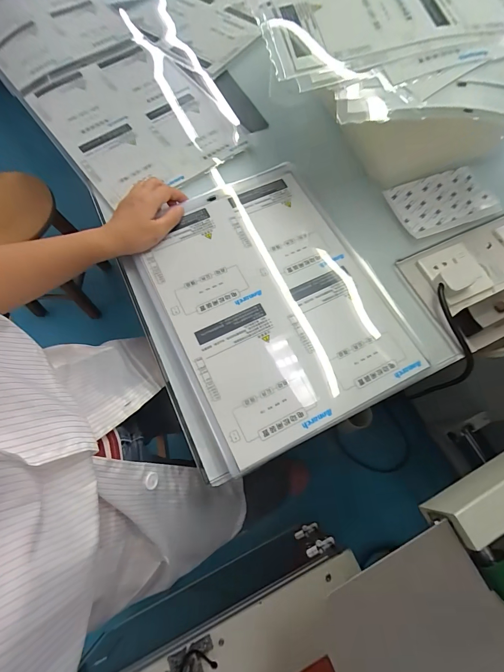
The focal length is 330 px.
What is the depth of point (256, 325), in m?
0.444
